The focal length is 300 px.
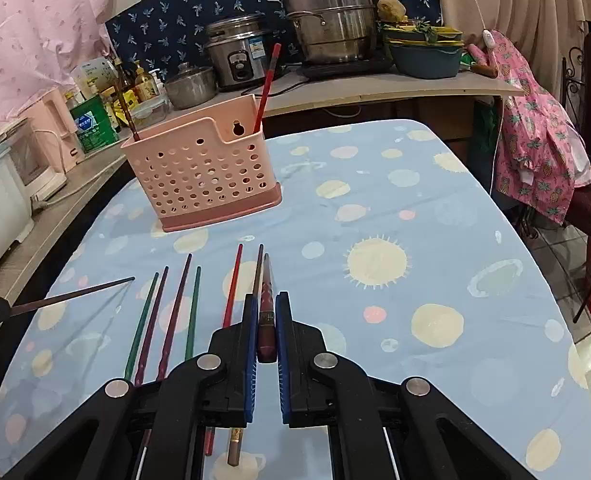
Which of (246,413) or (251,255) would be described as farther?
(251,255)

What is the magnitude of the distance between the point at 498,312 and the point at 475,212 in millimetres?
141

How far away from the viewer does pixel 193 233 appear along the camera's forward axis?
15.59 inches

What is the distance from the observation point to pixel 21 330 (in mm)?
318

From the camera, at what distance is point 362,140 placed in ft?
1.677

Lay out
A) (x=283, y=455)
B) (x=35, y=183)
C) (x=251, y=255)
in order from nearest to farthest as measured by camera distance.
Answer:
(x=283, y=455)
(x=251, y=255)
(x=35, y=183)

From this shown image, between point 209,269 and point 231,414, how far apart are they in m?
0.292

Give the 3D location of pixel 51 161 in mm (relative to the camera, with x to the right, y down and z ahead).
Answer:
(-635, -205, 566)

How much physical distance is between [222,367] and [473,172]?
1081mm

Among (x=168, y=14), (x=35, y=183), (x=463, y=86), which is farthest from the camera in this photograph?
(x=168, y=14)

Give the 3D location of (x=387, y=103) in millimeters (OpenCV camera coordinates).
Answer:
(262, -373, 736)

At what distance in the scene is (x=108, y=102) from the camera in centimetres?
88.1

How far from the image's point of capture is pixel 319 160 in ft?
1.586

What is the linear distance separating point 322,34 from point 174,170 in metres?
0.660

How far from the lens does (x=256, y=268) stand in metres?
0.324

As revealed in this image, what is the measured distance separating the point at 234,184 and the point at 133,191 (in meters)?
0.323

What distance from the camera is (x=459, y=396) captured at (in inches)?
6.99

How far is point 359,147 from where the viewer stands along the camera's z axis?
490 millimetres

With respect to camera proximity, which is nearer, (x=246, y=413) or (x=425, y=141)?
(x=246, y=413)

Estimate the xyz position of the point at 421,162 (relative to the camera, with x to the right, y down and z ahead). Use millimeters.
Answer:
(194, -117, 416)

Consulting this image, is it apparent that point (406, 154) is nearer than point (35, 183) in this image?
Yes

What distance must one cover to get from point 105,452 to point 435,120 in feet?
3.084

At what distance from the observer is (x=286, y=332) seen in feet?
0.298
